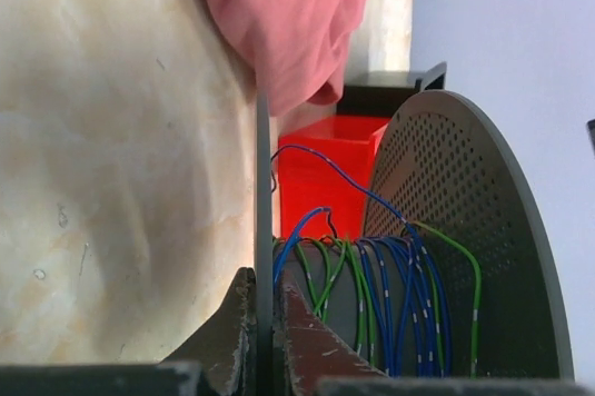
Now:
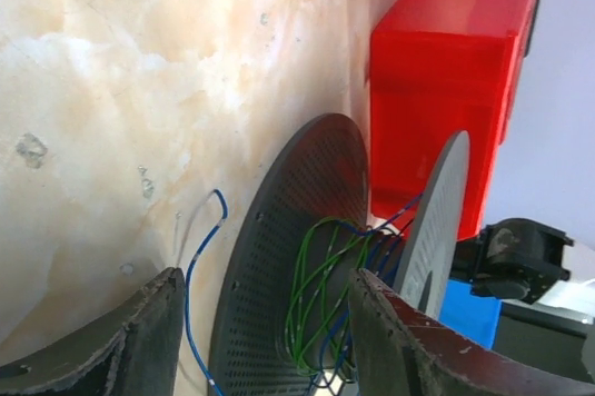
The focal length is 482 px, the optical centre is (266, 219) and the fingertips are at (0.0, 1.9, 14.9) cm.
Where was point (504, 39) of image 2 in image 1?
[366, 145]
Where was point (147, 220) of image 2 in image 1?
[59, 242]
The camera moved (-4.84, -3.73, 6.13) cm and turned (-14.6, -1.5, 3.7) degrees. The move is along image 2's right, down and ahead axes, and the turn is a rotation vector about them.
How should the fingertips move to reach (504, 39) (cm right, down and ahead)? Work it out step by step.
In image 1: (366, 145)
Lens distortion: small
With the camera's turn undone = (366, 145) rotated by (14.6, 1.5, -3.7) degrees = (378, 3)
Shift in x = 378 - 504 = -126 px
Pixels from centre = 378 - 266 = 112 px
Depth = (focal length * move right - pixels from centre * move ahead) / shift = (482 * (-4.84) - 112 * 6.13) / (-126) = (-2332.88 - 686.56) / (-126) = -3019.44 / (-126) = 24.0 cm
Right of the camera ~ 12.0 cm
Down from the camera ~ -9.0 cm
Offset = (right, down, depth) - fingertips = (12.0, -9.0, 24.0) - (0.0, 1.9, 14.9) = (12.0, -10.9, 9.1) cm
Between the fingers? no
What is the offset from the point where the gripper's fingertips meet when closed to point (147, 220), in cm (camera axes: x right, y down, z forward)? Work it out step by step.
In image 1: (59, 242)
Lens distortion: small
With the camera's turn undone = (59, 242) rotated by (14.6, 1.5, -3.7) degrees = (68, 131)
Shift in y = 131 - 220 = -89 px
Pixels from centre = 131 - 219 = -88 px
Depth = (focal length * move down - pixels from centre * move ahead) / shift = (482 * (-3.73) - (-88) * 6.13) / (-89) = (-1797.86 - (-539.44)) / (-89) = -1258.42 / (-89) = 14.1 cm
Right of the camera = (x - centre x) * depth / focal length = (147 - 266) * 14.1 / 482 = -3.5 cm
Down from the camera = (y - centre y) * depth / focal length = (220 - 219) * 14.1 / 482 = 0.0 cm
Offset = (right, down, depth) - fingertips = (-3.5, 0.0, 14.1) - (0.0, 1.9, 14.9) = (-3.5, -1.9, -0.8) cm
Between the fingers? maybe
